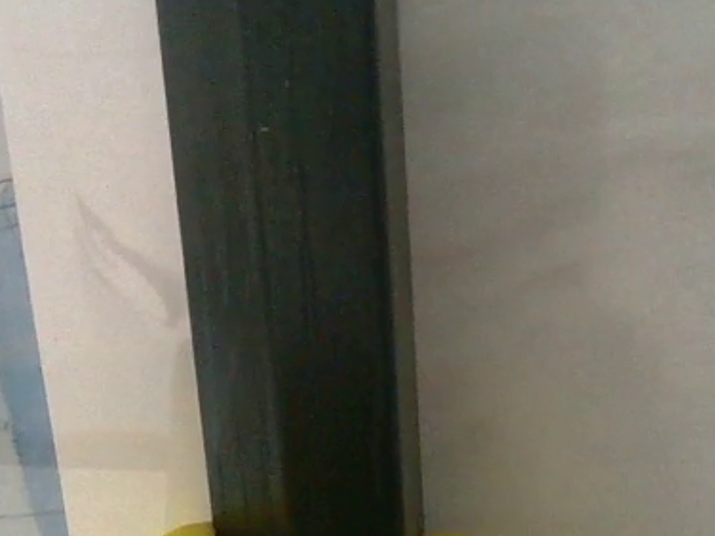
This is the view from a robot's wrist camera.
* **depth reading for the spot at column 398, row 316:** 3 in.
* **depth to the spot at column 556, row 44:** 3 in.
* **the spot at column 111, row 154 range from camera:** 4 in.
* **viewer distance to the spot at column 282, row 236:** 3 in.
* **the spot at column 362, row 18 camera depth:** 3 in.
* **distance to the spot at column 535, row 398 minus distance to the spot at column 307, row 168:** 1 in.
* **direct distance the spot at column 111, row 154–the spot at column 556, row 44:** 2 in.
